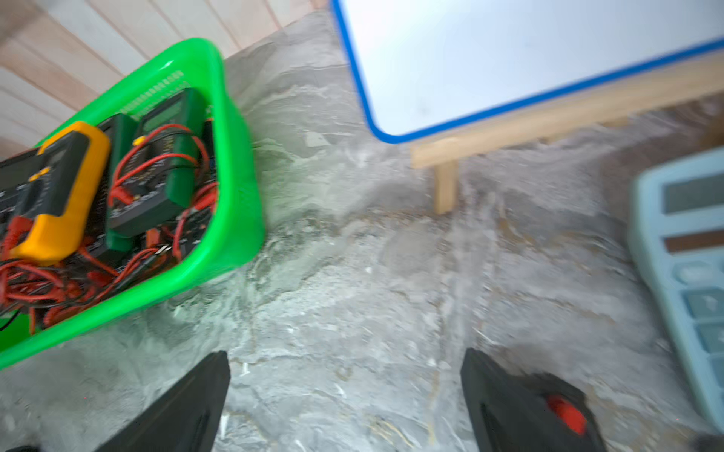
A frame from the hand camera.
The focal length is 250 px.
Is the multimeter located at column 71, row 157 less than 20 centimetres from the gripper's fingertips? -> Nope
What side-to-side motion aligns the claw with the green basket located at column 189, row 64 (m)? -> Best guess: 0.187 metres left.
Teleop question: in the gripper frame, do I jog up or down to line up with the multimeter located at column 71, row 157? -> Move up.
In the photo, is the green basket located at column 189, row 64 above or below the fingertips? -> The green basket located at column 189, row 64 appears above the fingertips in the photo.
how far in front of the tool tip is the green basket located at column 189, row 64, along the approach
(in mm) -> 279 millimetres in the pointing direction.
